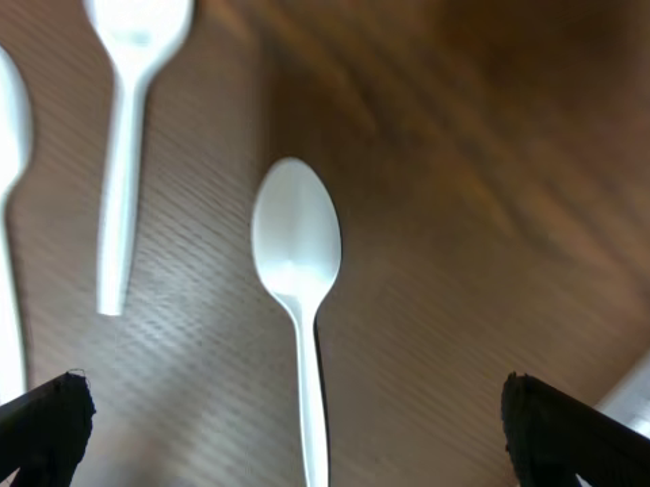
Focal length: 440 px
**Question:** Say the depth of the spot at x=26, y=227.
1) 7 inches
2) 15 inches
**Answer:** 1

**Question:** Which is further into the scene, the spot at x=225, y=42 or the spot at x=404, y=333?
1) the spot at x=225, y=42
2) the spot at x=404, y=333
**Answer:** 2

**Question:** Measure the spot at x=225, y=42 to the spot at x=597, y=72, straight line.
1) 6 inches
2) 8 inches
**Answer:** 1

